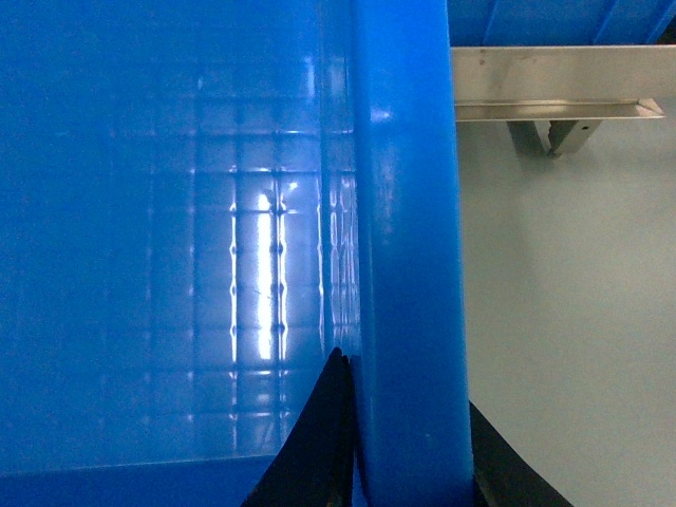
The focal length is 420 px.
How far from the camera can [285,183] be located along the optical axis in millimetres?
231

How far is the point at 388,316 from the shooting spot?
0.065 meters

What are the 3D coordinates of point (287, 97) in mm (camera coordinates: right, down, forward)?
(-32, -94, 240)

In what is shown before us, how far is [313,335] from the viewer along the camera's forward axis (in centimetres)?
21.6

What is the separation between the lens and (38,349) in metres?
0.211

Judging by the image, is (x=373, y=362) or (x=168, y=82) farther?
(x=168, y=82)

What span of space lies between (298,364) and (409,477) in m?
0.155

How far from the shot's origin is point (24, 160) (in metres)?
0.218

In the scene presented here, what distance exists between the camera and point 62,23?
0.235 meters

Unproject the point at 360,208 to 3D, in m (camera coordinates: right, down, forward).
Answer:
(0.002, -0.009, 0.067)

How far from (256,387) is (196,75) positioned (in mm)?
173

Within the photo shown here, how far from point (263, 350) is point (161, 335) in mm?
53

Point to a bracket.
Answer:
(555, 135)

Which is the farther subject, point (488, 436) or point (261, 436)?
point (261, 436)

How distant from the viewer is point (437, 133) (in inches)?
2.66

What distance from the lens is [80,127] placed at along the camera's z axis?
22.2 cm

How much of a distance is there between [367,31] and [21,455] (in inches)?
9.45
